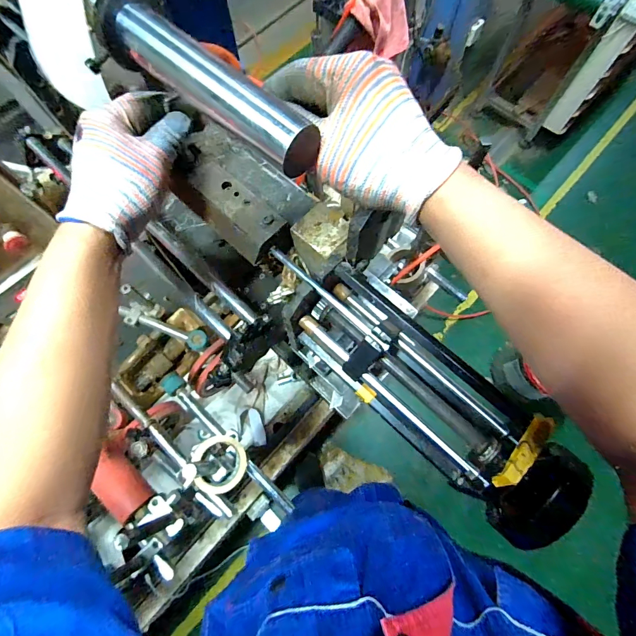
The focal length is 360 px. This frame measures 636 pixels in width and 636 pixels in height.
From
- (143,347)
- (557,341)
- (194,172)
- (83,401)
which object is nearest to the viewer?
(557,341)

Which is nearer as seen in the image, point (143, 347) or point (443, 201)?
point (443, 201)

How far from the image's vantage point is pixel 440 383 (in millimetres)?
352

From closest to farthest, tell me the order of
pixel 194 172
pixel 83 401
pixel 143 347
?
pixel 83 401 < pixel 194 172 < pixel 143 347

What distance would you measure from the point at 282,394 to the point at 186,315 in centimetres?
36.4

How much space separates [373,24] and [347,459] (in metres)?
1.372

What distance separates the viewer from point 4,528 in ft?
0.792

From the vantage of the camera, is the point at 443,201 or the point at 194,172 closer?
the point at 443,201

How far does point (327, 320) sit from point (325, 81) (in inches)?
8.33

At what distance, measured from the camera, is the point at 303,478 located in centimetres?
140.2

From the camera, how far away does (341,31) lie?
2.964ft

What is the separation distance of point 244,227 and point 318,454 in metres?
1.231

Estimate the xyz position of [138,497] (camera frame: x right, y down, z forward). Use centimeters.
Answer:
(-37.2, 37.2, 75.2)

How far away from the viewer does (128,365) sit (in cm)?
99.6

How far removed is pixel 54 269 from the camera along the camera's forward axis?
0.278 metres

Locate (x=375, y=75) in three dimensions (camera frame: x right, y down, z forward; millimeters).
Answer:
(35, -147, 219)

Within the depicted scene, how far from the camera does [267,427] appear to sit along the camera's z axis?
3.528 ft

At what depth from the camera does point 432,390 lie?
0.351m

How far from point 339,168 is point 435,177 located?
2.42 inches

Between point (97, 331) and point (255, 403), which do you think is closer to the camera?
point (97, 331)

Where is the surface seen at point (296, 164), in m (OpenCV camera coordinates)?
(-0.014, -0.100, 0.235)

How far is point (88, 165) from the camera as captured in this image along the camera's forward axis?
0.282m

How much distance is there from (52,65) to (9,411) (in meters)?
0.309
